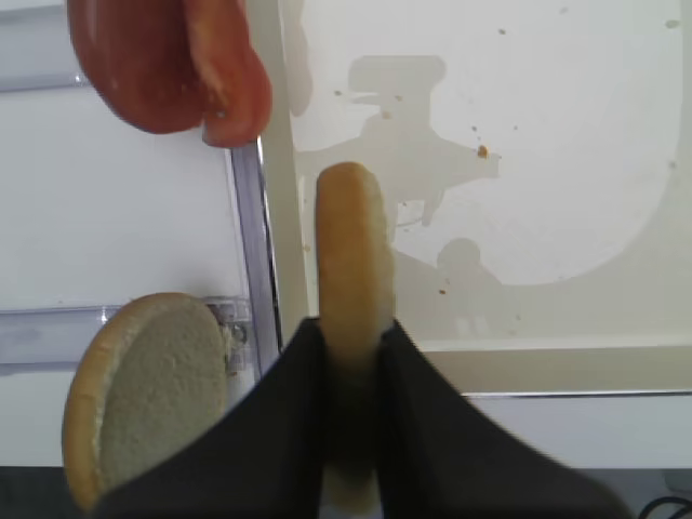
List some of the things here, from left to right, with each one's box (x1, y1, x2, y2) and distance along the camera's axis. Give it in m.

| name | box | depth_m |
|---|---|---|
| red tomato | [67, 0, 204, 133] | 0.178 |
| red tomato | [184, 0, 271, 147] | 0.184 |
| white tray | [278, 0, 692, 395] | 0.228 |

